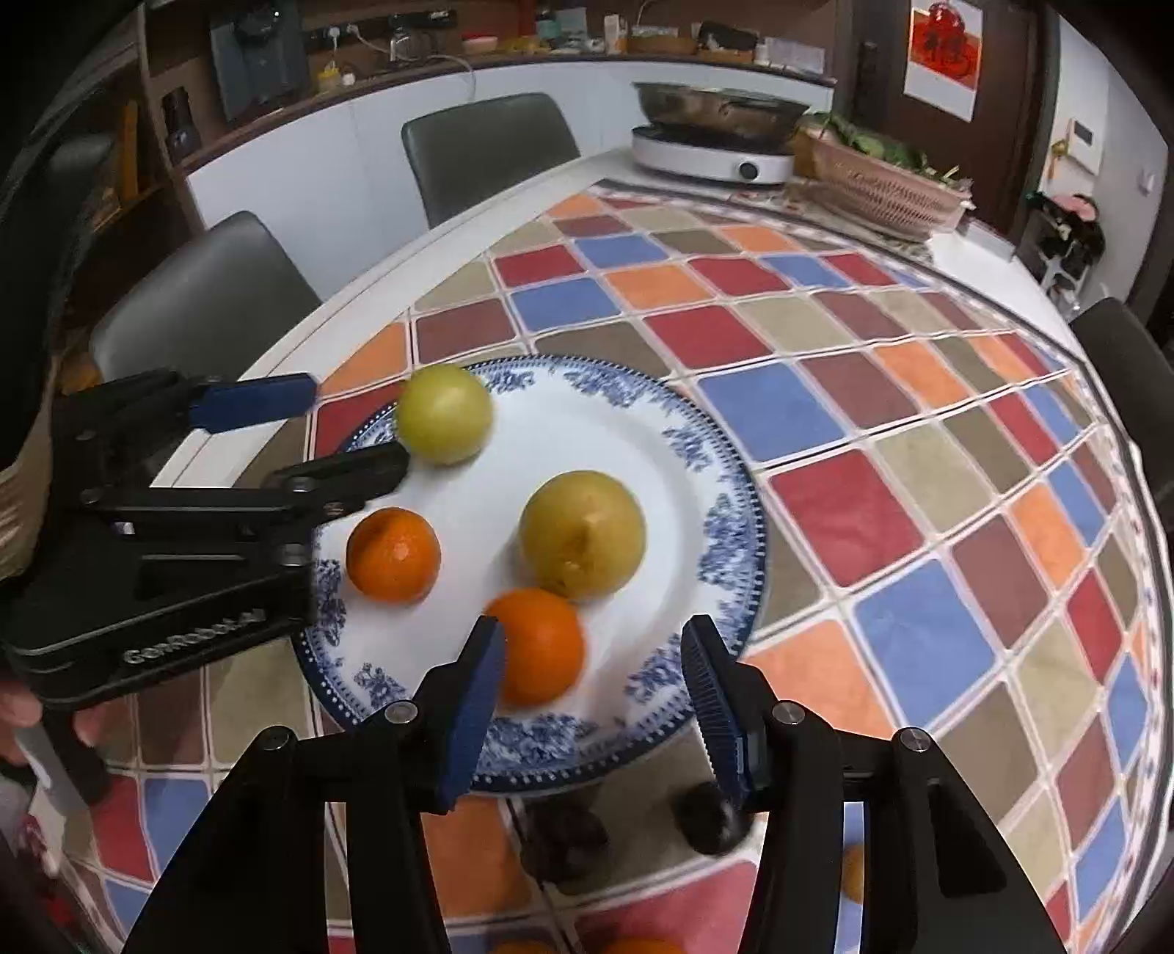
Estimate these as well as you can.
Operator: Determine the physical width of the yellow-green round fruit at [580, 531]. No need to be exact.
Robot: 44mm.
Operator: Find the depth of the plate at [564, 415]. No need to be exact.
Robot: 233mm.
